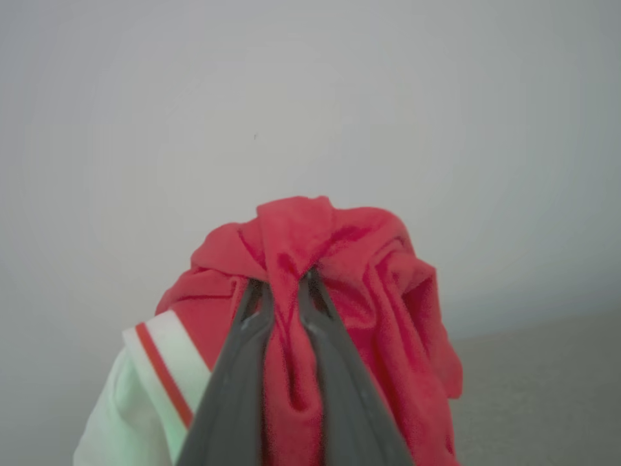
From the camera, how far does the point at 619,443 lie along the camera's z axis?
1.138ft

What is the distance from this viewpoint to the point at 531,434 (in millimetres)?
371

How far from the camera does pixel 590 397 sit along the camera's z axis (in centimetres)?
39.4

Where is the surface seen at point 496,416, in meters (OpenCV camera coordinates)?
(0.222, 0.219, 0.395)

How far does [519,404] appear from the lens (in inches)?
15.84

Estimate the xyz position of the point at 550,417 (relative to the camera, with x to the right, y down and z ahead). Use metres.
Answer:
(0.279, 0.214, 0.384)

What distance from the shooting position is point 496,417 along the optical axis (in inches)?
15.51

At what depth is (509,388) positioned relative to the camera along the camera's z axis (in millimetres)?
422

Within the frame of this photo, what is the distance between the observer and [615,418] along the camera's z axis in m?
0.37

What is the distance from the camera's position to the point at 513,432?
0.38 m

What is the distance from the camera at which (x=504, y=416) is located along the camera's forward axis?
1.294ft

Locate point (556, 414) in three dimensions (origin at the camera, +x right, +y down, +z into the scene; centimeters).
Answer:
(28.7, 21.2, 38.5)
